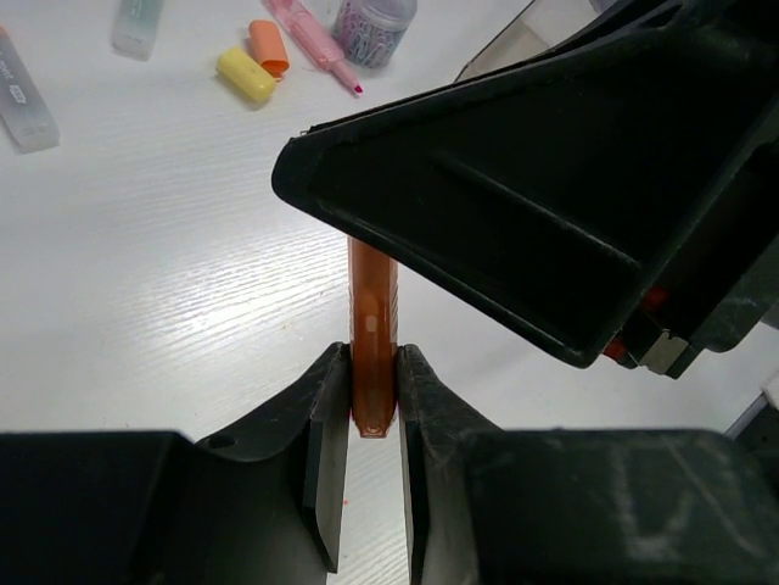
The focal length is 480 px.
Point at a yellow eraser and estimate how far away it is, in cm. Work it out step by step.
Pixel: (236, 66)
Edges: (223, 54), (269, 95)
Apparent size = √((269 - 223)² + (95 - 54)²) = 62 px
Real size ≈ 4.3 cm
Distance = focal length · real size / apparent size = 480 · 4.3 / 62 = 33.3 cm
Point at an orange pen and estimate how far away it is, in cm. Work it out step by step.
Pixel: (371, 268)
Edges: (351, 337), (395, 336)
Apparent size = √((395 - 351)² + (337 - 336)²) = 44 px
Real size ≈ 1.2 cm
Distance = focal length · real size / apparent size = 480 · 1.2 / 44 = 13.1 cm
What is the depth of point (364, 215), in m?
0.101
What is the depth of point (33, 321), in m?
0.253
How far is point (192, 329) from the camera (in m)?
0.286
